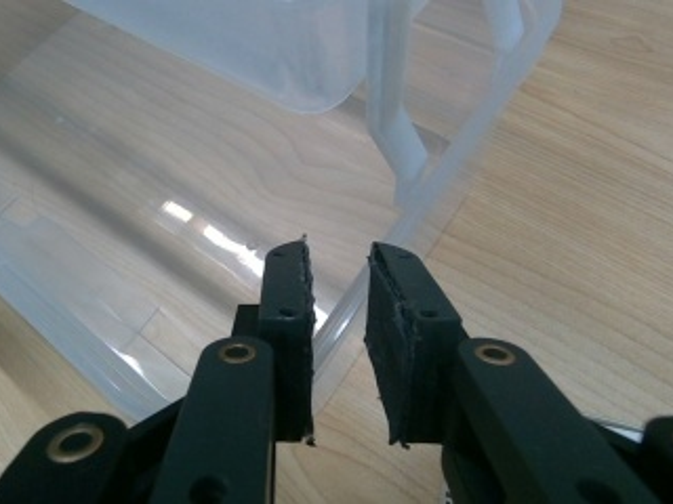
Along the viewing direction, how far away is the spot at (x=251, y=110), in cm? 26.9 cm
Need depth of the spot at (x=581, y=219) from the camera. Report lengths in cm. 22.8 cm
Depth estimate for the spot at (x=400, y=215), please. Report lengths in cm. 22.7 cm
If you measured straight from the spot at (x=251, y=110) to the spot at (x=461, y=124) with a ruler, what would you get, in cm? 12.0 cm
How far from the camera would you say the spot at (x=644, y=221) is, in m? 0.226 m
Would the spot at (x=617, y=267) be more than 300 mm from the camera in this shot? no
